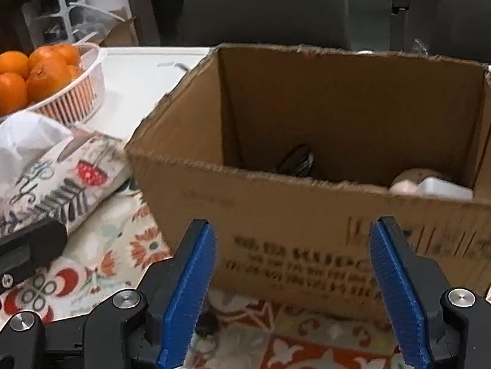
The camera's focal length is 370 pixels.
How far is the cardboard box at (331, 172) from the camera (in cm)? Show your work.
Physical span ≈ 19.7 cm
Edge pixels: (324, 311), (338, 51)
Apparent span = sqrt((338 - 324)^2 + (311 - 51)^2) = 260 px
Depth = focal length * physical span / apparent span = 370 * 19.7 / 260 = 28.0 cm
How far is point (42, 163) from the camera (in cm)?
33.3
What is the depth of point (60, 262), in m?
0.31
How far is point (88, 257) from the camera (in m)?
0.32
